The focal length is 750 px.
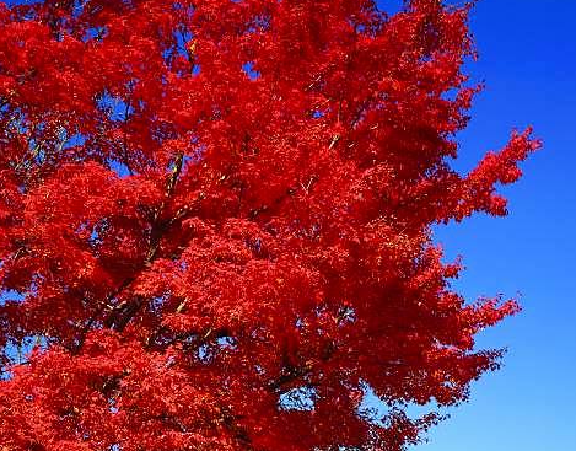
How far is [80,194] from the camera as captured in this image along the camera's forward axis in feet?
22.5

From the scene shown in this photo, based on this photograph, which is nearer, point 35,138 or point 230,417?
point 230,417

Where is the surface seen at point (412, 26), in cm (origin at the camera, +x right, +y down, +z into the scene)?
(131, -207, 797)

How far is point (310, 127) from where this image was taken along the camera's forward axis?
7.01m

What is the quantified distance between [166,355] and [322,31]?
360 centimetres

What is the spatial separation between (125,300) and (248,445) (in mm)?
1942

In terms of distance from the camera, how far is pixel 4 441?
6.26 metres

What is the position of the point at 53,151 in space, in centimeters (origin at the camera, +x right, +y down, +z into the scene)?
(-244, -76, 844)

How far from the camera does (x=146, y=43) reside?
779 centimetres

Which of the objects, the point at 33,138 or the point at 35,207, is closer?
the point at 35,207

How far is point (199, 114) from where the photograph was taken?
7342mm

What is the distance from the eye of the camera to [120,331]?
788 cm

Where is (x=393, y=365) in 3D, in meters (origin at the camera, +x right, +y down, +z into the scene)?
(1.07, 1.42, 7.48)

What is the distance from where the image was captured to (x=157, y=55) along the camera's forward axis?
797 centimetres

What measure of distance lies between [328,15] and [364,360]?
3553mm

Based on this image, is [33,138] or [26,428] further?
[33,138]

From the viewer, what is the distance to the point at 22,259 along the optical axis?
24.6 ft

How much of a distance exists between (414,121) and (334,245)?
2.07 meters

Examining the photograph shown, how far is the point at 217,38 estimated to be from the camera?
807cm

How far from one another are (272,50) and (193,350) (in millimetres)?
3078

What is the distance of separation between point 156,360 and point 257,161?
2.01 metres
